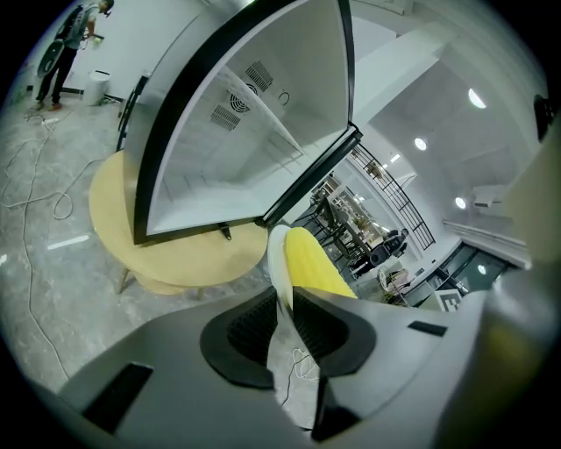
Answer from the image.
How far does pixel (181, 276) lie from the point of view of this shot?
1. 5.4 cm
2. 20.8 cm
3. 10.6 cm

2. 20.8 cm

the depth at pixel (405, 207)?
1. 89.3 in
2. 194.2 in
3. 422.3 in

2. 194.2 in

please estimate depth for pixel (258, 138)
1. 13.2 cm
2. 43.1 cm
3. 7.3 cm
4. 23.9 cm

2. 43.1 cm

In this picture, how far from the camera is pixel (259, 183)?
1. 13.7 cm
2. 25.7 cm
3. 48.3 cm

3. 48.3 cm

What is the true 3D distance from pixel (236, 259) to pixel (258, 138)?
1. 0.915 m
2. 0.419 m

2. 0.419 m

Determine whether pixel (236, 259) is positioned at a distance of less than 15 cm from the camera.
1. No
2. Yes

1. No

